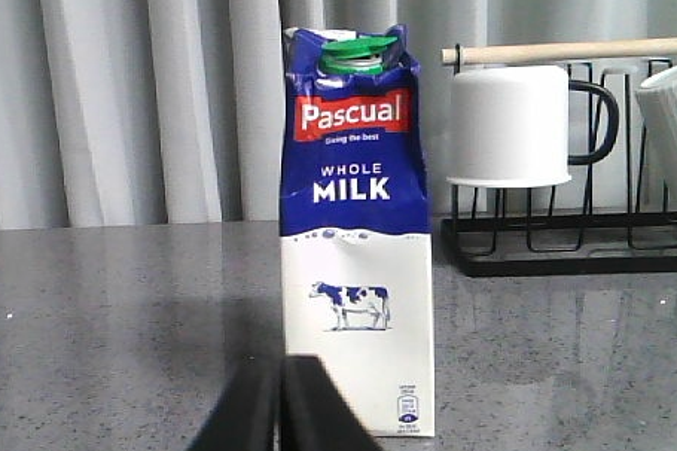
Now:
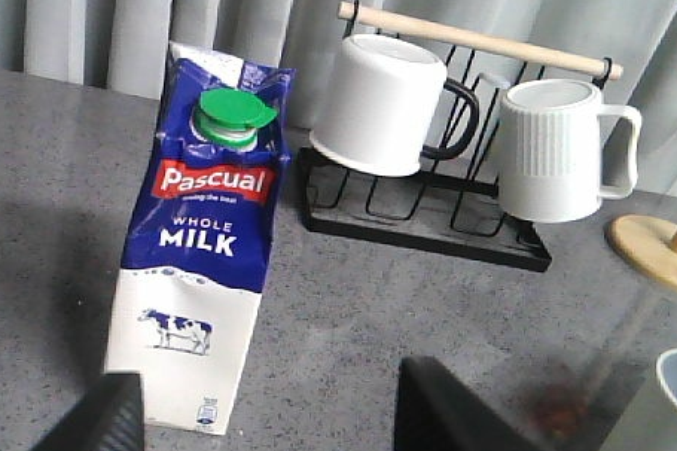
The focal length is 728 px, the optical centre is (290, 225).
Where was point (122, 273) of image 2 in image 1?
[282, 241]
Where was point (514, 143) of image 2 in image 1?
[665, 126]
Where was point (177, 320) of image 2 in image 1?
[350, 292]
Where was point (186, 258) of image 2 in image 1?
[343, 213]
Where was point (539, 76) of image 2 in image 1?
[669, 65]
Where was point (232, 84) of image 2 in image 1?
[351, 42]
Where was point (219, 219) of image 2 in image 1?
[366, 161]
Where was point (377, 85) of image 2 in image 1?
[499, 97]
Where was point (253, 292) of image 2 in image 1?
[421, 234]
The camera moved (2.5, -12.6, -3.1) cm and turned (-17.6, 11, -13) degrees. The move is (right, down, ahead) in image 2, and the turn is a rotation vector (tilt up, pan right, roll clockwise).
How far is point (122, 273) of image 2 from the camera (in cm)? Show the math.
Match in image 1: (282, 241)
Lens distortion: small
Without the rotation = (282, 241) rotated by (17.6, -11, 13) degrees = (160, -8)
Disparity in y = -8 - 273 = -281 px
Pixels from centre = -8 - 225 = -233 px
Depth = (focal length * move down - pixels from centre * move ahead) / disparity = (728 * (-12.6) - (-233) * (-3.1)) / (-281) = (-9172.8 - 722.3) / (-281) = -9895.1 / (-281) = 35.2 cm
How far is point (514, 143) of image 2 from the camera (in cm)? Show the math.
Match in image 1: (665, 126)
Lens distortion: small
Without the rotation = (665, 126) rotated by (17.6, -11, 13) degrees = (560, -25)
Disparity in y = -25 - 143 = -168 px
Pixels from centre = -25 - 225 = -250 px
Depth = (focal length * move down - pixels from centre * move ahead) / disparity = (728 * (-12.6) - (-250) * (-3.1)) / (-168) = (-9172.8 - 775) / (-168) = -9947.8 / (-168) = 59.2 cm
